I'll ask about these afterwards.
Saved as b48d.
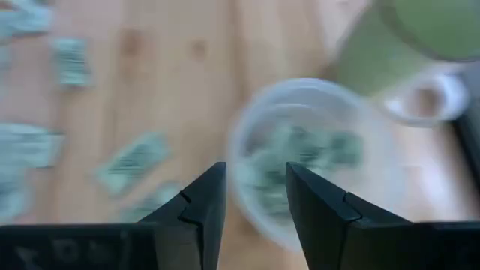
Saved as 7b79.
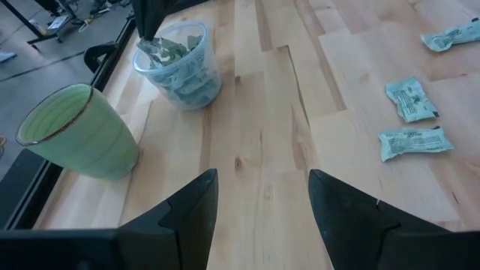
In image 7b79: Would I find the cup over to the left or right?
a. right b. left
b. left

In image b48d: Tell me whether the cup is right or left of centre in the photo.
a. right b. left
a. right

